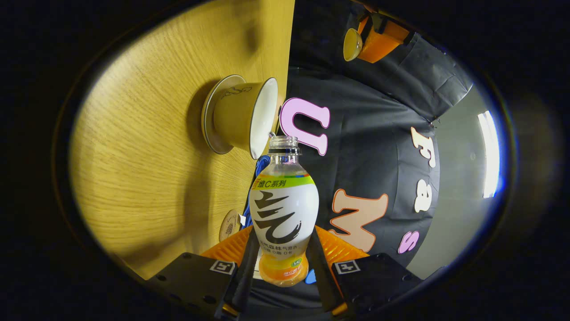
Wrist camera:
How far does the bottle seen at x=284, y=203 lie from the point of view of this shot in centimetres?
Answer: 9.7
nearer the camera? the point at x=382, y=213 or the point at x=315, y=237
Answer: point at x=315, y=237
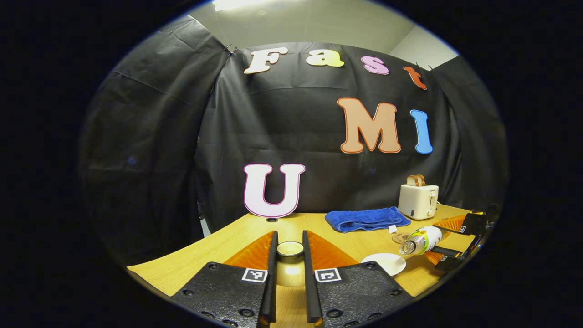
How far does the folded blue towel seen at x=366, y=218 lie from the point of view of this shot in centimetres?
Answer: 46.5
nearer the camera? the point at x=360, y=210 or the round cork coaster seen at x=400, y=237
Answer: round cork coaster seen at x=400, y=237
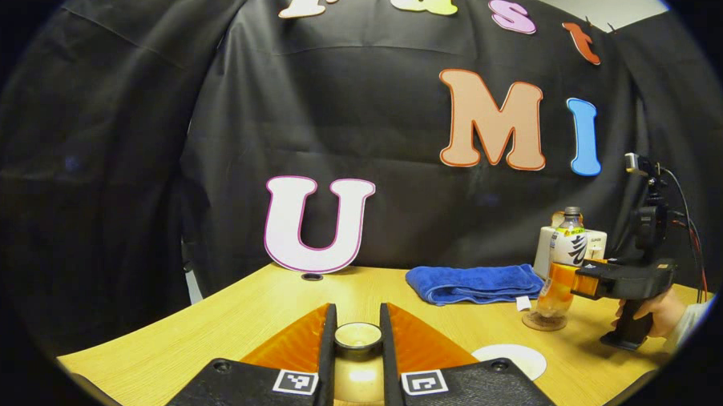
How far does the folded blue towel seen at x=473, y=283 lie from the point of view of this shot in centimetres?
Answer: 49.4
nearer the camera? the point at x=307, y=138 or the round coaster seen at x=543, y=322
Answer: round coaster seen at x=543, y=322
